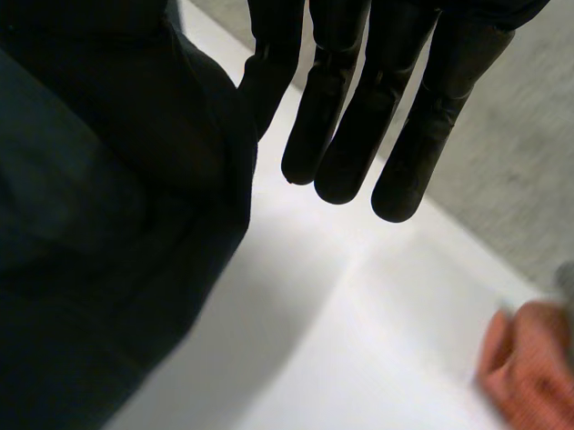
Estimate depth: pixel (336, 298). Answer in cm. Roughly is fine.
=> 24 centimeters
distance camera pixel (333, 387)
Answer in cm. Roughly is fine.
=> 19 centimeters
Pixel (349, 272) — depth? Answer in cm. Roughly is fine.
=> 28 centimeters
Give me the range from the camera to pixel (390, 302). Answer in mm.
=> 278 millimeters
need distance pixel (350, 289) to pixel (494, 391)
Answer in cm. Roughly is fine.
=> 12 centimeters
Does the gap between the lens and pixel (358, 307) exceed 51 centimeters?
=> no
